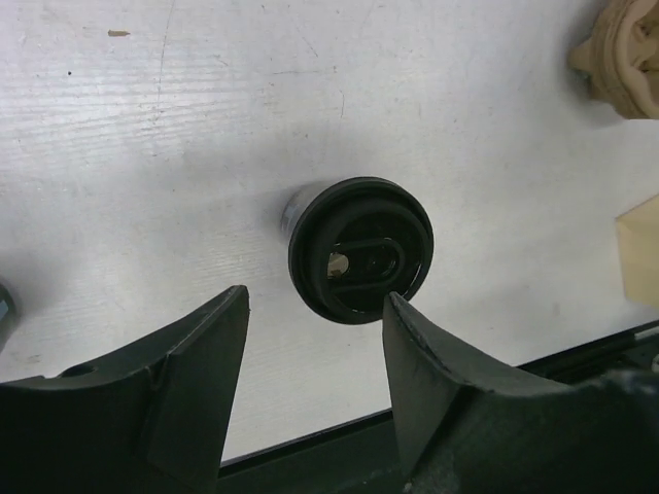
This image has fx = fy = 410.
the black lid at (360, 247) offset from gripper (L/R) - 22 millimeters right.
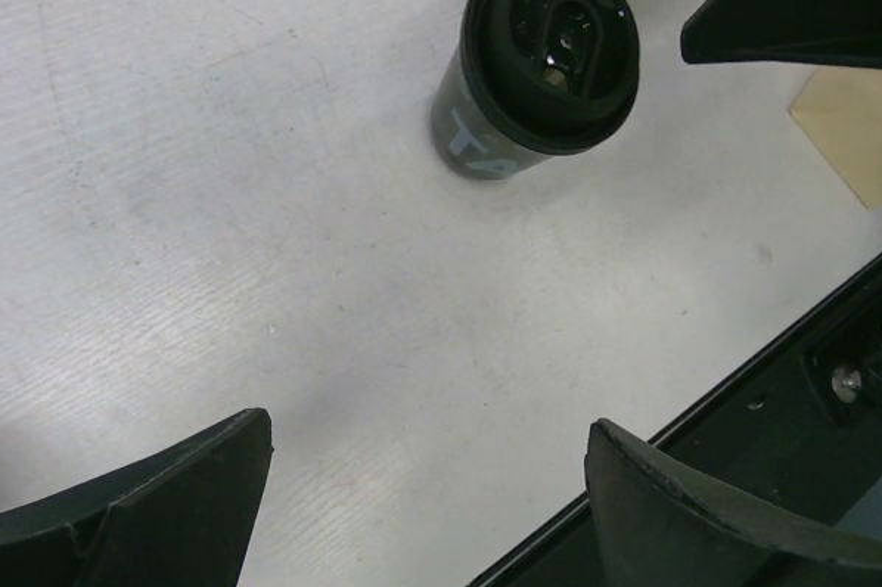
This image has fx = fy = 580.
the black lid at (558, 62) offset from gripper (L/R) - 50 millimeters right.
